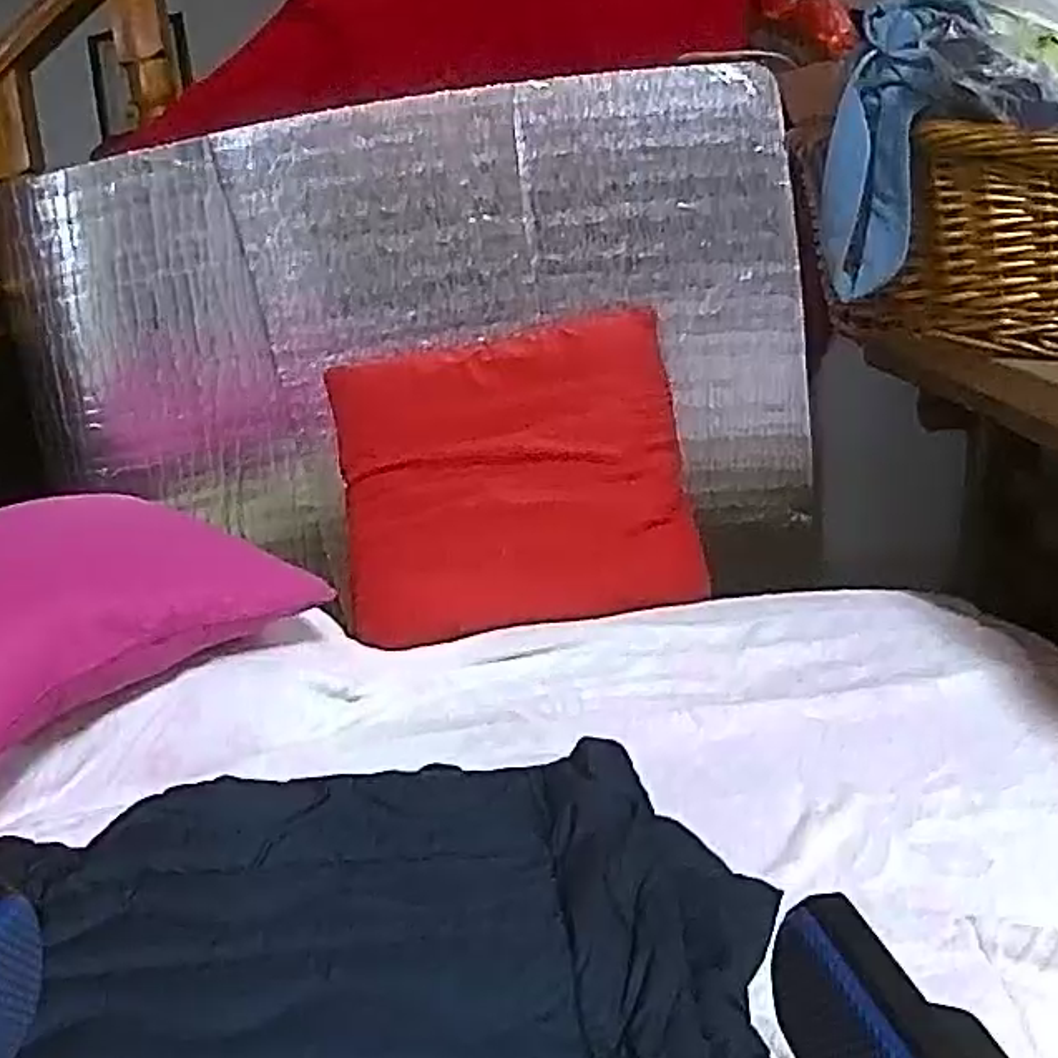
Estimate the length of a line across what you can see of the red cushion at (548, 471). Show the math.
True size ≈ 39.9 cm
Edge pixels: (345, 504), (681, 450)
Apparent size = √((681 − 345)² + (504 − 450)²) = 340 px
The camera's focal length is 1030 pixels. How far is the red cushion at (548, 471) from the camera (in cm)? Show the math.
Distance = focal length × true size ÷ apparent size = 1030 × 39.9 ÷ 340 = 120.9 cm
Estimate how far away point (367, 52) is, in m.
1.130
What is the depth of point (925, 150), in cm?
77.2
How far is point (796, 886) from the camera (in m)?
0.613
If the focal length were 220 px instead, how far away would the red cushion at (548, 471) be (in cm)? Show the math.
Distance = focal length × true size ÷ apparent size = 220 × 39.9 ÷ 340 = 25.8 cm
